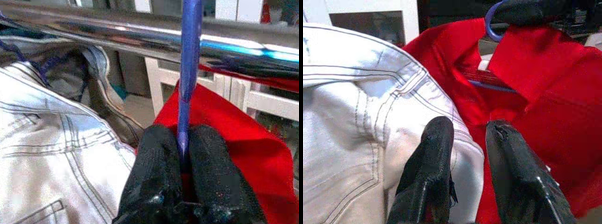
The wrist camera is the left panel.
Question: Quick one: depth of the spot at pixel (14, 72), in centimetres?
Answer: 19.7 centimetres.

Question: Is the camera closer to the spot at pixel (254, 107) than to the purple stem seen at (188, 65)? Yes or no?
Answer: No

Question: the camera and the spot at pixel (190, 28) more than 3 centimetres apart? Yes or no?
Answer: Yes

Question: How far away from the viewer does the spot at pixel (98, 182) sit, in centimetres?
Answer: It's roughly 17.8 centimetres from the lens.

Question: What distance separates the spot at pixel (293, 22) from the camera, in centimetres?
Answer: Around 55.8 centimetres.

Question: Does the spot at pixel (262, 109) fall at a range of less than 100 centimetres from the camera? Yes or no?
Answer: Yes

